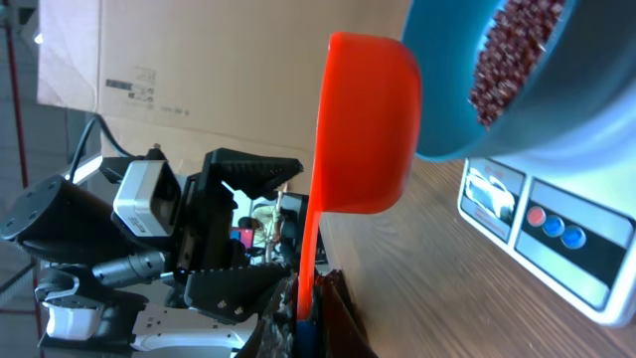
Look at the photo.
[INFO] viewer distance to the orange scoop (cm): 9
[INFO] fingertip approach distance the white scale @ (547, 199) (cm): 11
[INFO] the white scale horizontal side vs hand: right
[INFO] fingertip approach distance the blue bowl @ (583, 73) (cm): 7
[INFO] fingertip aim correction toward the blue bowl (cm): 11 to the right, 6 up
[INFO] gripper line-up move for the orange scoop (cm): 2 to the right, 5 up
